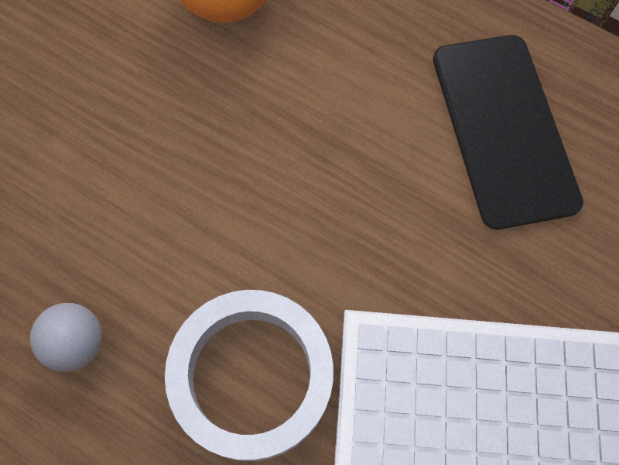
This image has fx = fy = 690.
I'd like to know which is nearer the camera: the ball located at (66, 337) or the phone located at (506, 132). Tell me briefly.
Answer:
It looks like the ball is nearer.
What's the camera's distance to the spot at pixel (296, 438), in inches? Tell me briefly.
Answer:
Somewhere near 16.3 inches.
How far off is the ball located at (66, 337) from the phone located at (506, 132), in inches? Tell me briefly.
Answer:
About 13.1 inches.
